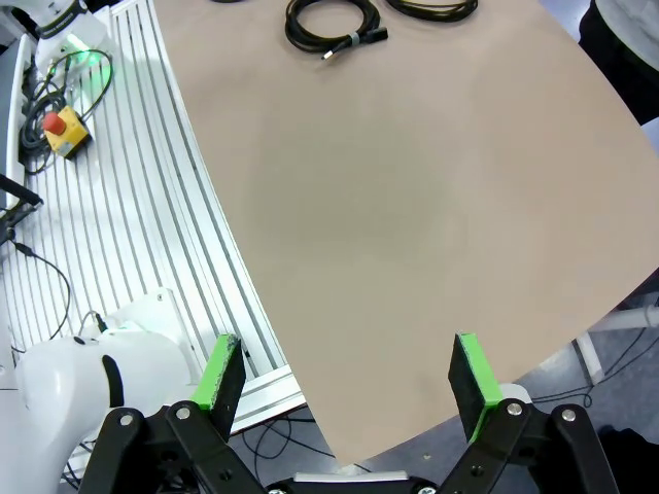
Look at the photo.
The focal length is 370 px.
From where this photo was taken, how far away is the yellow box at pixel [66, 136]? 56.7 centimetres
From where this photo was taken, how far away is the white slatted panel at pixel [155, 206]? 57.6 centimetres
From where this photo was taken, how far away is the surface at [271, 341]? 51.7 centimetres
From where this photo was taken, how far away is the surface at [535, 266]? 37.0 centimetres
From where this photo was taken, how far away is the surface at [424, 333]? 36.5 centimetres
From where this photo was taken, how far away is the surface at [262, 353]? 51.5 centimetres
